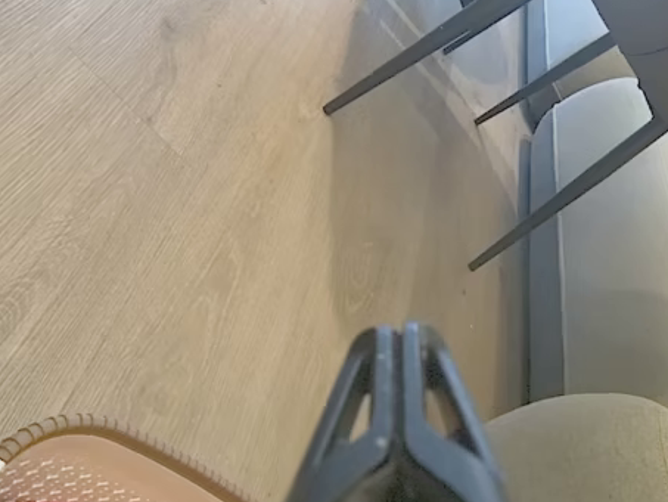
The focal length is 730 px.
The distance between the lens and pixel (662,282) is 112 cm.
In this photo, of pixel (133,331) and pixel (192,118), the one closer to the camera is pixel (133,331).
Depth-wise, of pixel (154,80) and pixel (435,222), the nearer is pixel (154,80).
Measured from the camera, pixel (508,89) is 189 cm away.
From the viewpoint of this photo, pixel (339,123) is 113 cm away.
